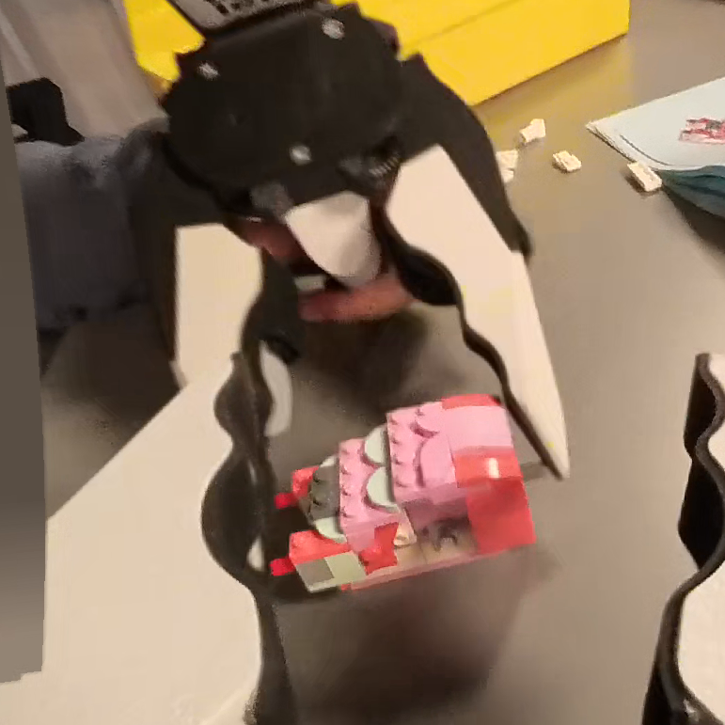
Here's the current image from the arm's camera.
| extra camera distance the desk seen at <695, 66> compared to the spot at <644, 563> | 25.6 cm |
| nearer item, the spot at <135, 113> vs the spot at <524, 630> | The spot at <524, 630> |
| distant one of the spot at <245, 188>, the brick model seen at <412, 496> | The spot at <245, 188> |
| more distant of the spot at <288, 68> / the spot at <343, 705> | The spot at <288, 68> |
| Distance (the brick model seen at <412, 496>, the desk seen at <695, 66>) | 39.0 cm |
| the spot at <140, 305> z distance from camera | 41.1 cm |
